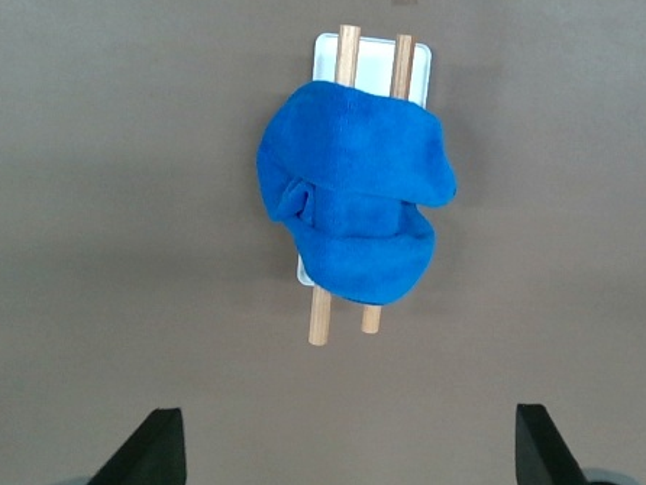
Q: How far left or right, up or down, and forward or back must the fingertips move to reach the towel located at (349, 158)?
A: 0.7 inches to the left, 2.9 inches up and 9.4 inches forward.
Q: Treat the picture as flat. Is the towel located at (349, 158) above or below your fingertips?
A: Above.
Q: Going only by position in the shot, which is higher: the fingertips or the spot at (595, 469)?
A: The fingertips.
